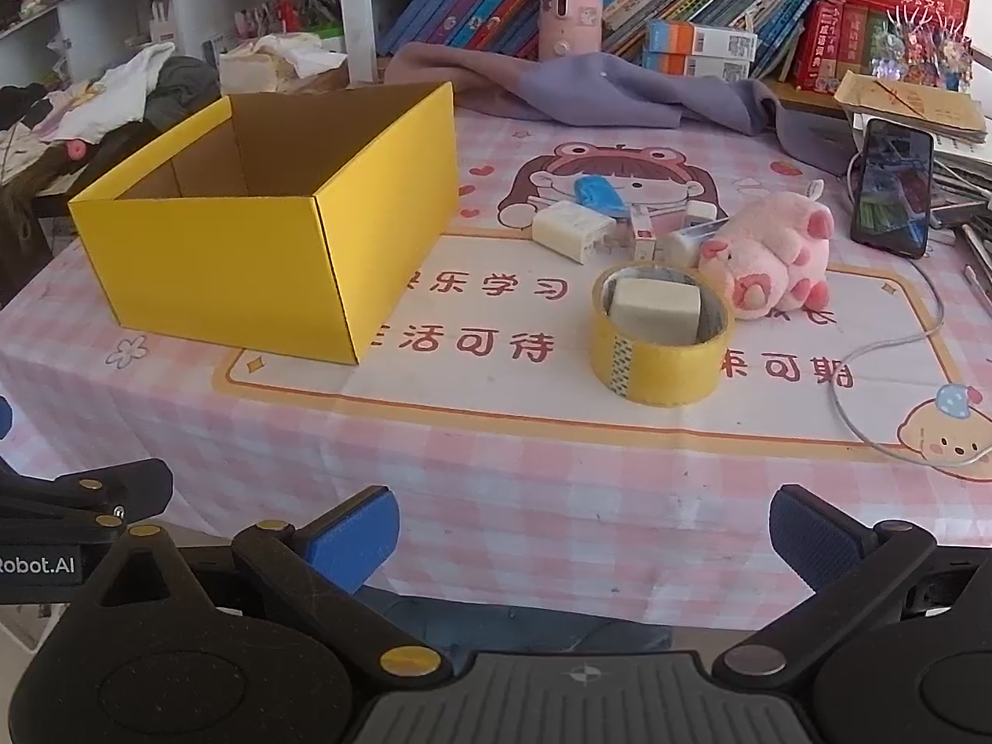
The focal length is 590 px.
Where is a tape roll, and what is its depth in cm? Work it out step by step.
Location: (647, 372)
Edges: (592, 322), (725, 350)
Span in the image = sqrt((725 - 592)**2 + (350 - 322)**2) = 136 px
Real span ~ 7.7 cm
Depth = focal length * real span / span in the image = 590 * 7.7 / 136 = 33.4 cm
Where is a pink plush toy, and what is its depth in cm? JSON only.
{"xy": [768, 255], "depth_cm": 37.4}
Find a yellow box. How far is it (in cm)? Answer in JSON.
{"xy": [276, 224], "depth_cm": 28.8}
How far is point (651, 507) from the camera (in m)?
0.300
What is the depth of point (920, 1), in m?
0.645
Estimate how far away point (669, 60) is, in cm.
71.3
